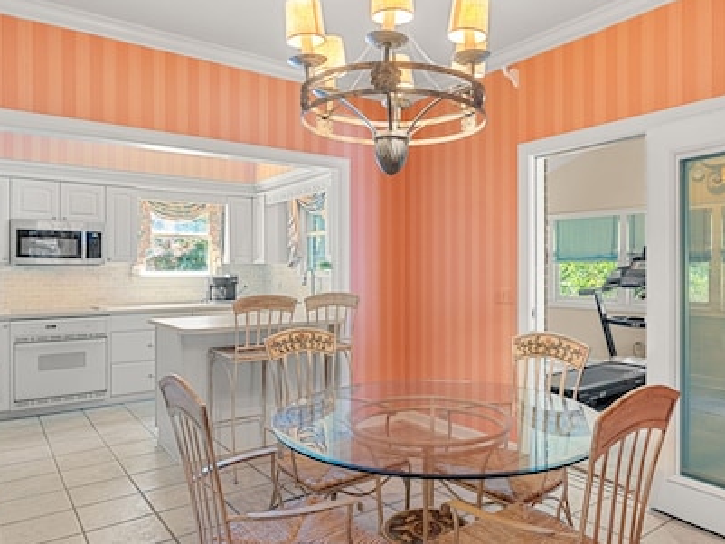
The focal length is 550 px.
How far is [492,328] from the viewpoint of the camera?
13.3ft

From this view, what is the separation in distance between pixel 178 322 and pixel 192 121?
1.40 meters

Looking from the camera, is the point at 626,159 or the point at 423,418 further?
the point at 626,159

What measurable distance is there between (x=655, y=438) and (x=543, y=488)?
45.3 inches

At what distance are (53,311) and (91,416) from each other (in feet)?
3.61

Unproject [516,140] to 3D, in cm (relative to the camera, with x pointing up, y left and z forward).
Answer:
(91, -108, 387)

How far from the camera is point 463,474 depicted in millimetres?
1640

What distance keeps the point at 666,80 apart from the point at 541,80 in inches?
34.1

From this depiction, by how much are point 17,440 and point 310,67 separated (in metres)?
4.10

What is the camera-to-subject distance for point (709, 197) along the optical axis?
2725mm

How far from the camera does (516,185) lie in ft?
12.7

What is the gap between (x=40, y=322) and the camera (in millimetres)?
5113

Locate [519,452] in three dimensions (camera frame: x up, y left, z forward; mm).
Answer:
(-620, -540, 1845)

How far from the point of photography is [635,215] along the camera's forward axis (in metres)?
5.87

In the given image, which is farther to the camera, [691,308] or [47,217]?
[47,217]

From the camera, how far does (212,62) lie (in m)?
3.90

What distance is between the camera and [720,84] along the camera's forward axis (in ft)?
9.06

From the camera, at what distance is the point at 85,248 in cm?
570

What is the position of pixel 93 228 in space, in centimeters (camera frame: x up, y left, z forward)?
(43, 273, 581)

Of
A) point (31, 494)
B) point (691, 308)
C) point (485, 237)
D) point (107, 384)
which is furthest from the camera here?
point (107, 384)

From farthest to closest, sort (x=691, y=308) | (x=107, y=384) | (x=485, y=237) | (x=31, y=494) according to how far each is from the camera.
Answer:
(x=107, y=384), (x=485, y=237), (x=31, y=494), (x=691, y=308)

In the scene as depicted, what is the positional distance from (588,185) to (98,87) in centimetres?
506

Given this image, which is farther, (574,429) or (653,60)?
(653,60)
